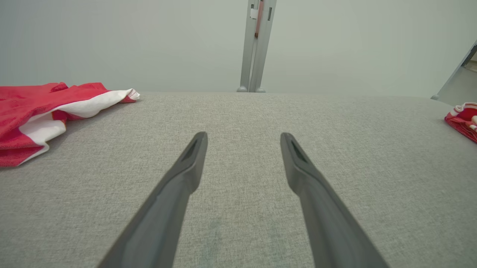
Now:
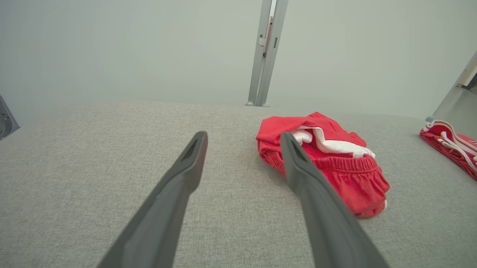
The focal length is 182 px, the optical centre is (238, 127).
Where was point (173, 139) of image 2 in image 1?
[137, 147]
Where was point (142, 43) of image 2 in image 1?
[107, 20]
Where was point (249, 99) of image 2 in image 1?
[241, 84]
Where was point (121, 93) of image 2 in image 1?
hidden
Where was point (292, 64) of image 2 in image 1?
[290, 41]
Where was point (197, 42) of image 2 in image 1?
[175, 16]
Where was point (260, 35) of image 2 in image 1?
[251, 6]
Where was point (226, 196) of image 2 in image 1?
[211, 241]
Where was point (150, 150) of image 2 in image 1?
[100, 167]
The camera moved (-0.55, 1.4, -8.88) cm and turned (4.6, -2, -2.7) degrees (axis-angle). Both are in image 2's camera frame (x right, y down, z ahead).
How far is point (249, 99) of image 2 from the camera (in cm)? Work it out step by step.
In image 1: (241, 84)
Lens distortion: small
Without the rotation = (241, 84) rotated by (-4.6, 2, 2.7) degrees = (249, 99)
Shift in x = 249 - 249 = 0 px, too small to triangulate
Depth: about 77.6 cm
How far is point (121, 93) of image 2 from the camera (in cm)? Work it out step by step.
In image 1: hidden, so can't triangulate
Depth: about 70.1 cm
